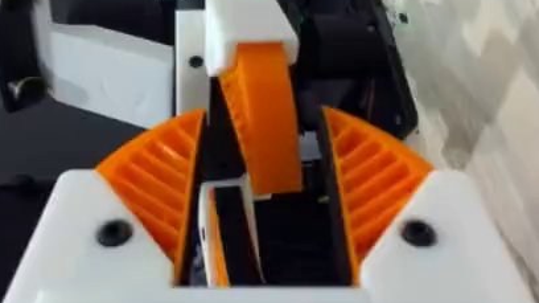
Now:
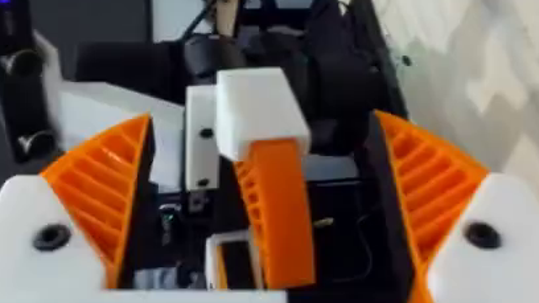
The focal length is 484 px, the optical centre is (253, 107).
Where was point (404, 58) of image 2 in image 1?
[401, 16]
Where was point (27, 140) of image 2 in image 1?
[16, 86]
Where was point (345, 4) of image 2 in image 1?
out of view
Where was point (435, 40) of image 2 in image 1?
out of view
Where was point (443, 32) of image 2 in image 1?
out of view
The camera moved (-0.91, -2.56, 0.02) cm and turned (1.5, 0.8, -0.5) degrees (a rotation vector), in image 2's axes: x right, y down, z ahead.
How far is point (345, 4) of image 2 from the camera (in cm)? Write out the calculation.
Match in image 1: out of view, so can't triangulate
Depth by eye ≈ 52.7 cm
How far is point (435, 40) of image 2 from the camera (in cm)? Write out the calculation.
Match in image 1: out of view, so can't triangulate
Depth by eye ≈ 37.9 cm
